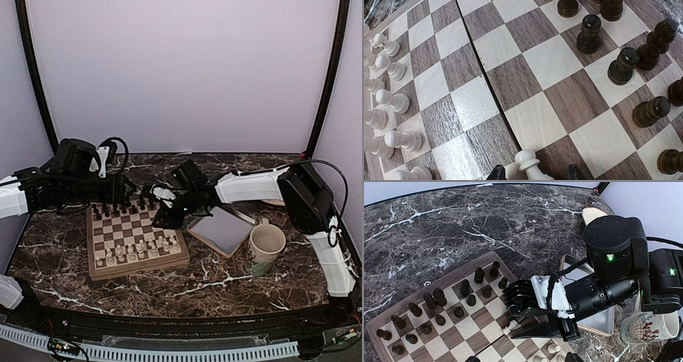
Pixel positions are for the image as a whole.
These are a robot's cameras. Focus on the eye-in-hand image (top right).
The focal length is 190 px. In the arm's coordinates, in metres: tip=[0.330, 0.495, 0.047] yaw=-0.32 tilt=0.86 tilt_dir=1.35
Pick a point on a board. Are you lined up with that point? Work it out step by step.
Board: at (546, 62)
Going straight down, the gripper lands at: (536, 173)
Error right in the image ≈ 0.007 m
Error up in the image ≈ 0.069 m
Image right, in the arm's axes = (cos(yaw), sin(yaw)) = (cos(-0.32), sin(-0.32)) = (0.949, -0.315)
Image up, in the arm's axes = (-sin(yaw), cos(yaw)) = (0.315, 0.949)
Move = error right × image right + error up × image up = 0.007 × (0.949, -0.315) + 0.069 × (0.315, 0.949) = (0.028, 0.063) m
New position = tip + move = (0.330, 0.495) + (0.028, 0.063) = (0.358, 0.558) m
Distance to move = √(0.028² + 0.063²) = 0.069 m
Lined up (within 0.02 m)? 0.069 ≥ 0.02, so no
